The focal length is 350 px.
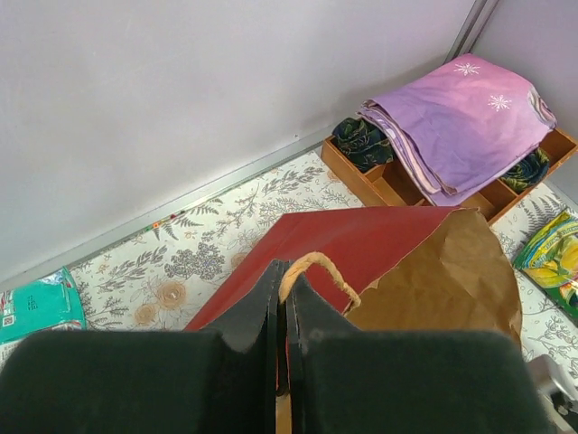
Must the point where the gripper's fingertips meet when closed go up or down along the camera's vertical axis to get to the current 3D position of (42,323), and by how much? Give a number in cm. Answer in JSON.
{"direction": "down", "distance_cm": 10.9}

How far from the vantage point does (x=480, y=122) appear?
1.777 feet

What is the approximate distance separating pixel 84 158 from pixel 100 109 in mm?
71

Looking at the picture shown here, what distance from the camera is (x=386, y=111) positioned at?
0.524 meters

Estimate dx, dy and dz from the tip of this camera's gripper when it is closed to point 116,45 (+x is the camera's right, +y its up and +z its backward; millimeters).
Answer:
(-159, 183, -175)

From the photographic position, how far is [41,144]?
0.361 m

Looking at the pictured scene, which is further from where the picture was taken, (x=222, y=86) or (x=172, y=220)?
(x=172, y=220)

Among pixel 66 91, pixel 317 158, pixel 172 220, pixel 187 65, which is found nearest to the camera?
pixel 66 91

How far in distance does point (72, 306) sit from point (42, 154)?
203 mm

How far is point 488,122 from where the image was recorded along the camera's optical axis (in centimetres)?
54.1

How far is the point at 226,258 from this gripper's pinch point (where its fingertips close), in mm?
376

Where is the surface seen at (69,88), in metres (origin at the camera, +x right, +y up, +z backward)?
(-0.212, 0.128, -0.331)

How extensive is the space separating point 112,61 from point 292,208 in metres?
0.310

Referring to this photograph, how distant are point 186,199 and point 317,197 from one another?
0.686 ft

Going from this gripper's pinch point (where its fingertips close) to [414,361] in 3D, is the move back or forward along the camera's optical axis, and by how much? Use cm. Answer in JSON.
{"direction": "back", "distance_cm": 11.7}

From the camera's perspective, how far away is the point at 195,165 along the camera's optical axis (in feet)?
1.730

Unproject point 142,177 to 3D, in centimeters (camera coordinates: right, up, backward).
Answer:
(-20.7, 6.2, -48.5)

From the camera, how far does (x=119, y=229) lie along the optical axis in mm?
534

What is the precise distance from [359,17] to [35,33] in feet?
1.231

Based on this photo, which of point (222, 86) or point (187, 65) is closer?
point (187, 65)

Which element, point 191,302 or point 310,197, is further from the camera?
point 310,197

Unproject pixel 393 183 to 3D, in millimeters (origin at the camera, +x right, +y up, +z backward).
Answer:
(168, 65, -579)

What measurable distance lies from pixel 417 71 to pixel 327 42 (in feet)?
0.914

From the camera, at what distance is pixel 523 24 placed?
57.2 centimetres

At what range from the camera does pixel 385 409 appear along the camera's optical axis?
3.0 cm

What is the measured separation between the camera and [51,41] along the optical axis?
0.959 feet

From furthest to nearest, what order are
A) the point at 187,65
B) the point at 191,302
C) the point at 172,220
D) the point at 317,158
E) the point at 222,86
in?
the point at 317,158 > the point at 172,220 > the point at 191,302 > the point at 222,86 > the point at 187,65
